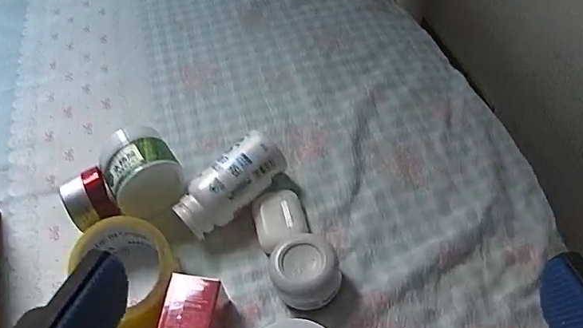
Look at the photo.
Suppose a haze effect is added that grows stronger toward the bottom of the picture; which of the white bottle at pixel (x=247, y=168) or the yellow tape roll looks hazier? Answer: the yellow tape roll
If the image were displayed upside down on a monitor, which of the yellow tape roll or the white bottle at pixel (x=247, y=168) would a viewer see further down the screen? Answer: the white bottle
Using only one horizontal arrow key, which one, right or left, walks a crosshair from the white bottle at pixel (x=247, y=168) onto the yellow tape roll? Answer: left
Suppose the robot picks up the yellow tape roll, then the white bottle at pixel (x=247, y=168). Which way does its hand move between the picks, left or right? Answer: right
